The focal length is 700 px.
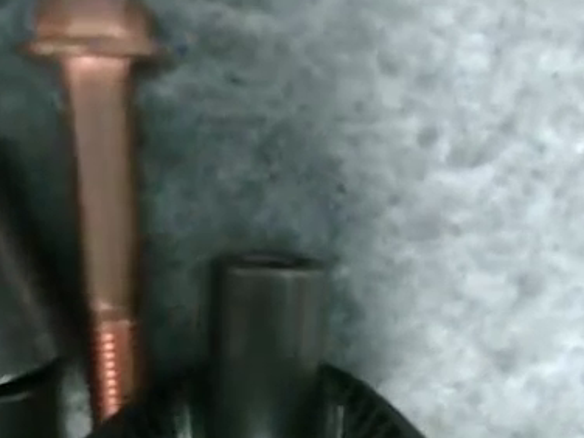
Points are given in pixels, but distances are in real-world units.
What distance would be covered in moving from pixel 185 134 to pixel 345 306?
1.54 inches

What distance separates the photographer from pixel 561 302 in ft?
0.394

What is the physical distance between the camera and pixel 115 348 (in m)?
0.113

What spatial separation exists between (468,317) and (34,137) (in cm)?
7.7

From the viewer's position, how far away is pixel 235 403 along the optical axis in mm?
106

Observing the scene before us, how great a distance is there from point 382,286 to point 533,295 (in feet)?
0.086

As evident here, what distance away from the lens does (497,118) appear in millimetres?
116

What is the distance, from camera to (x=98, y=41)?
0.339ft

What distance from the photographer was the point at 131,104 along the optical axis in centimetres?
11.0

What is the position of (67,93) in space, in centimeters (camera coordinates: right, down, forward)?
(-3.4, -1.9, 10.7)

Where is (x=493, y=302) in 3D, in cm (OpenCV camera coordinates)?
(3.5, 1.4, 12.0)

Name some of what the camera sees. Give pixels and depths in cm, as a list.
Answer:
- copper bolt [100, 180]: 10.8 cm

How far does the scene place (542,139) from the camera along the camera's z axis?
117 millimetres

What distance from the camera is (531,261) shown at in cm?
11.9

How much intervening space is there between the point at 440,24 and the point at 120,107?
2.05 inches
